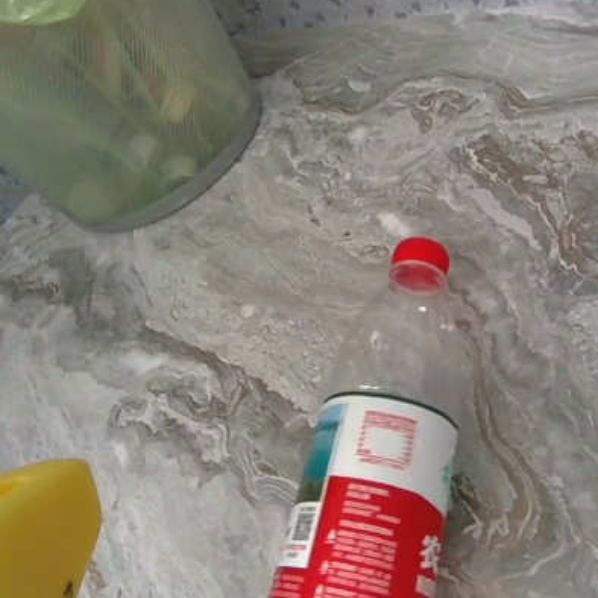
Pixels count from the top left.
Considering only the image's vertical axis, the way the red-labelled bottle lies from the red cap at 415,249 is down.
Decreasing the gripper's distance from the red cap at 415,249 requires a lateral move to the right.
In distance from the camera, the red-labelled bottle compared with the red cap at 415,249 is closer.
